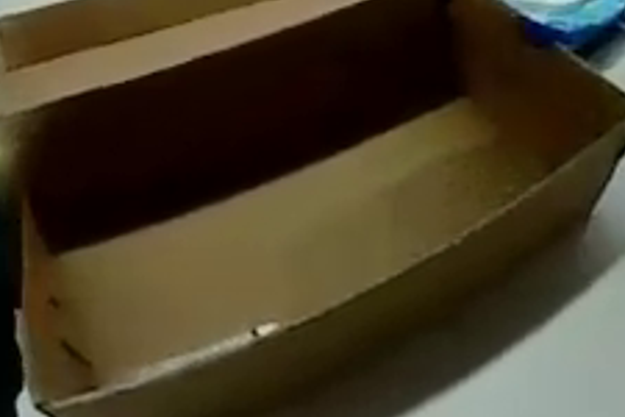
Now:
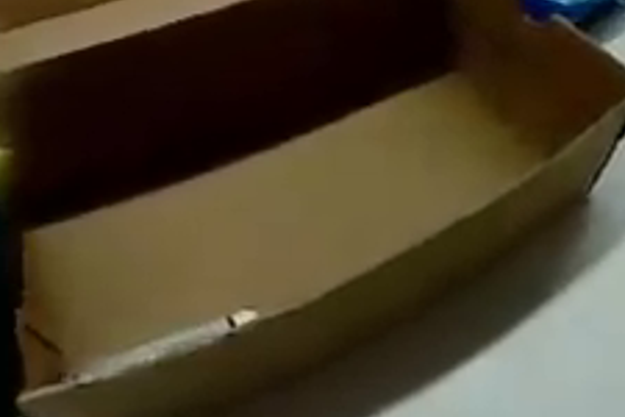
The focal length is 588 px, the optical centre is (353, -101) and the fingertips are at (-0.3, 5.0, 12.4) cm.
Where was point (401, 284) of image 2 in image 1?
[414, 295]
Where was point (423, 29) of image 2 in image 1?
[432, 59]
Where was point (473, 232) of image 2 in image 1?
[482, 244]
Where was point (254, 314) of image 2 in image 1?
[277, 325]
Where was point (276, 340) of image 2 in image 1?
[300, 348]
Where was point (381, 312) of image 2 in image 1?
[397, 322]
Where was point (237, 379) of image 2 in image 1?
[262, 387]
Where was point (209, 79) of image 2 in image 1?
[230, 110]
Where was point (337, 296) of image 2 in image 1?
[356, 304]
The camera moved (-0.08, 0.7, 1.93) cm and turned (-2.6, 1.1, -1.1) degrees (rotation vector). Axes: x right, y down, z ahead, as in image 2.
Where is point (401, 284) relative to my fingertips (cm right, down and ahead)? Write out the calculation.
In image 1: (414, 295)
Lens distortion: too large to triangulate
Depth: about 18.8 cm
Right of the camera: about 1.8 cm
Down from the camera: about 14.6 cm
From the fingertips = (right, down, depth) - fingertips = (1.8, 14.6, 18.8) - (-0.3, 5.0, 12.4) = (2.1, 9.6, 6.4) cm
Would the fingertips close on that exact spot? no
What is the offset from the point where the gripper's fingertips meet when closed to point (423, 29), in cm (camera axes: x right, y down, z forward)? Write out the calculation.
In image 1: (432, 59)
Lens distortion: small
With the camera's turn undone = (432, 59) rotated by (2.6, -1.1, 1.1) degrees = (417, 32)
Shift in x = 417 - 423 = -6 px, too small to triangulate
Depth: about 36.1 cm
Right of the camera: about 4.4 cm
Down from the camera: about 8.1 cm
From the fingertips = (right, down, depth) - fingertips = (4.4, 8.1, 36.1) - (-0.3, 5.0, 12.4) = (4.7, 3.1, 23.7) cm
Would the fingertips close on that exact spot? no
